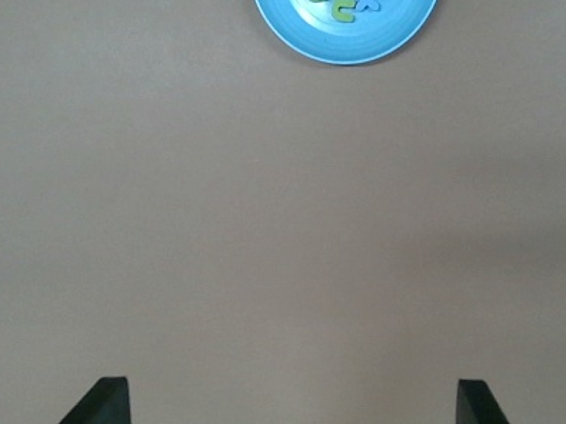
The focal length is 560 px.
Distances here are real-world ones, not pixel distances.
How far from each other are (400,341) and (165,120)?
0.38 m

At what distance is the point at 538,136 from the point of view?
0.59 m

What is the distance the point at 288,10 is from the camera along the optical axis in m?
0.59

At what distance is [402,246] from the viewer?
0.63 m

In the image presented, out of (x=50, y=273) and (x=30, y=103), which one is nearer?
(x=30, y=103)

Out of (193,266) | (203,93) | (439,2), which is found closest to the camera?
(439,2)

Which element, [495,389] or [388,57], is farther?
[495,389]

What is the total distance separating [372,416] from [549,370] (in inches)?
8.71

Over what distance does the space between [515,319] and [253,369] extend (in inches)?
12.65

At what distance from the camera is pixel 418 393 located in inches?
26.34

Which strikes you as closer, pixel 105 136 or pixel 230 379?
pixel 105 136

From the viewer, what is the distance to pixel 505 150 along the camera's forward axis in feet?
1.95

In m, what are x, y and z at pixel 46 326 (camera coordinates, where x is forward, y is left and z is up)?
(0.719, 0.294, -0.143)

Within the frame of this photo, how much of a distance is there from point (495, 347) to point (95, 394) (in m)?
0.60

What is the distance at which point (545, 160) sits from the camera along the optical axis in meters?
0.59

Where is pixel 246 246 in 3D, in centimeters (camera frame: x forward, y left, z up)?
(66.0, 4.1, -4.0)

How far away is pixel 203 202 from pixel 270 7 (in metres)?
0.23

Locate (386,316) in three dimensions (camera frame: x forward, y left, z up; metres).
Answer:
(0.654, -0.124, -0.124)

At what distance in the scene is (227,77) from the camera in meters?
0.62

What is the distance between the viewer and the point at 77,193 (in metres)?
0.68

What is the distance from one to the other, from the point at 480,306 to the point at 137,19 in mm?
509

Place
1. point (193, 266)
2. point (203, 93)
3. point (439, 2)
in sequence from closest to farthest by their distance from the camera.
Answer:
point (439, 2) → point (203, 93) → point (193, 266)

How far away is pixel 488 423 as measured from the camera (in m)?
0.12
